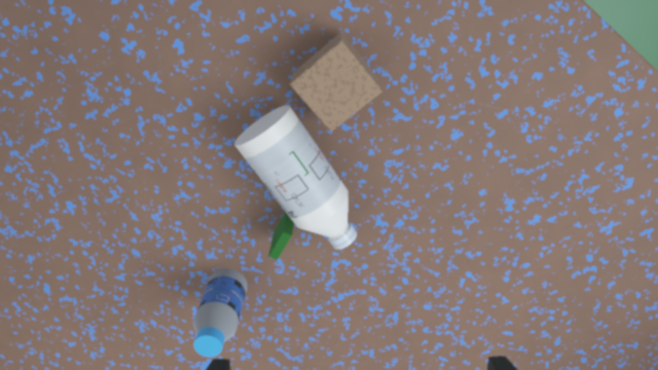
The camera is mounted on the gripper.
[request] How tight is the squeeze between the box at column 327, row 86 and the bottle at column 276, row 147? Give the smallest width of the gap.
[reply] about 1.8 cm
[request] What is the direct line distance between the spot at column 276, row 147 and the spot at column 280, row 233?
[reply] about 10.9 cm
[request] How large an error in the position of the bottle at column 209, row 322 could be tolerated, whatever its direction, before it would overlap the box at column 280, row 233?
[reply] about 7.4 cm
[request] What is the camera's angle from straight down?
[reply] about 26 deg
